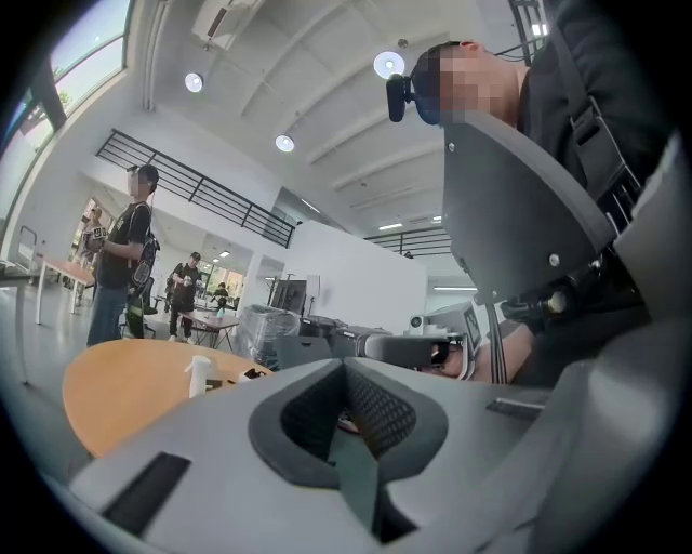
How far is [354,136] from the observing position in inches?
203.83

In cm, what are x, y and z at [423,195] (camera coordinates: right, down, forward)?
(376.4, -373.7, 699.4)

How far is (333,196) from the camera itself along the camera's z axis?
26.789 ft

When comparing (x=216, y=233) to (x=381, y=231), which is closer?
(x=216, y=233)

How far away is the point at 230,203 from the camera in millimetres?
4691

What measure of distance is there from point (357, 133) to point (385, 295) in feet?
19.51

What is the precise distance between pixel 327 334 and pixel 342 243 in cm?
253.2

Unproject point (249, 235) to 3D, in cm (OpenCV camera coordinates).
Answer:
(-334.3, -129.4, 510.5)

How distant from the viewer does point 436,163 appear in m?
5.30

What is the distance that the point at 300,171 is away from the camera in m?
6.58

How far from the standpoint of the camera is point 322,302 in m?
4.16

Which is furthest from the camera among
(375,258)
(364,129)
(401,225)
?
(401,225)

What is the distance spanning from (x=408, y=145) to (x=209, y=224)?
7466 millimetres

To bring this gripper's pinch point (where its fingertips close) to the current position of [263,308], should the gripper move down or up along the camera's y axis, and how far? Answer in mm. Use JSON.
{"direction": "down", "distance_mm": 440}

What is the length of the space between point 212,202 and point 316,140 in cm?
452.9

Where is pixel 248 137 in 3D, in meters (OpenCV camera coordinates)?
(-3.715, -5.151, 4.591)

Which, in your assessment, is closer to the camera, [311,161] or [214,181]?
[214,181]

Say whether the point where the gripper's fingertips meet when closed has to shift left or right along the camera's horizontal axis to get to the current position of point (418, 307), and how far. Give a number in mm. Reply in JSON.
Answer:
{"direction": "right", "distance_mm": 1271}

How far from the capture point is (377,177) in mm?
6805

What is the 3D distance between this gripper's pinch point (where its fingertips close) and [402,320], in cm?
294.2

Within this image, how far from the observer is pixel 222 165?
4283mm

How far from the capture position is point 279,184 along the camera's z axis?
6081mm

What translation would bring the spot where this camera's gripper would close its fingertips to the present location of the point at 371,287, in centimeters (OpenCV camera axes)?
(53.9, 25.8, 326.6)

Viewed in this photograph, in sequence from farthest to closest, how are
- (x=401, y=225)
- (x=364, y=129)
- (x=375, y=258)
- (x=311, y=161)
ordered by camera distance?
1. (x=401, y=225)
2. (x=311, y=161)
3. (x=364, y=129)
4. (x=375, y=258)

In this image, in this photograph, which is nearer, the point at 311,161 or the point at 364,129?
the point at 364,129

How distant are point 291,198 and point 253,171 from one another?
2386 millimetres

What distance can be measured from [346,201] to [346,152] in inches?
120.37
